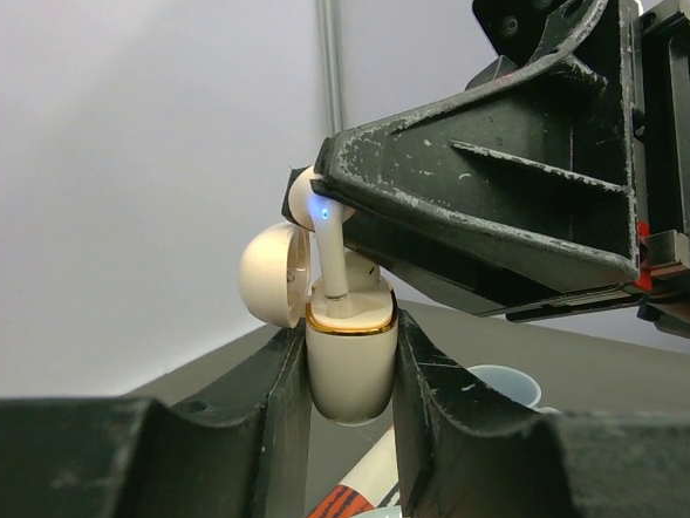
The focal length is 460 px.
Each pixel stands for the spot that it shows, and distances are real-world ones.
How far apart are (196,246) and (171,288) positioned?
0.08 m

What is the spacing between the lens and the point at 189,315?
0.79 meters

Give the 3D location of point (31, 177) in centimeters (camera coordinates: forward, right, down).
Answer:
(58.1, -40.0, -10.4)

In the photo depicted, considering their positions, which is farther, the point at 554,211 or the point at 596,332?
the point at 596,332

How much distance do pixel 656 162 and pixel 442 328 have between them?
0.70 metres

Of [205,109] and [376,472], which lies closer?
[376,472]

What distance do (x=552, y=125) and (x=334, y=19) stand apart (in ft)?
3.11

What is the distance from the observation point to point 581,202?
121 mm

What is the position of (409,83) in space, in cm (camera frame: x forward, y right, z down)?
(89.0, 12.6, -34.1)

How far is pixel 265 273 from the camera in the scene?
119 mm

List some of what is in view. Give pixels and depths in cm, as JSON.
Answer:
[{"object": "charging case", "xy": [349, 367], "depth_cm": 11.6}, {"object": "pale peach earbud", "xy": [327, 232], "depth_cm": 10.4}]

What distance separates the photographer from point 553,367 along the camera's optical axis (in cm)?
66.0

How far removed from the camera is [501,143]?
119 mm

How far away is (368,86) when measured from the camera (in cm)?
95.0

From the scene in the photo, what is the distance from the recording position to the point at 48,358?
620 millimetres

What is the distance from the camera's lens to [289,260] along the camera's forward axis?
12.2 centimetres

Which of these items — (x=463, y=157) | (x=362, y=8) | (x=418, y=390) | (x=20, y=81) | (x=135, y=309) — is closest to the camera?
(x=418, y=390)

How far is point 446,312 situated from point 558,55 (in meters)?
0.78
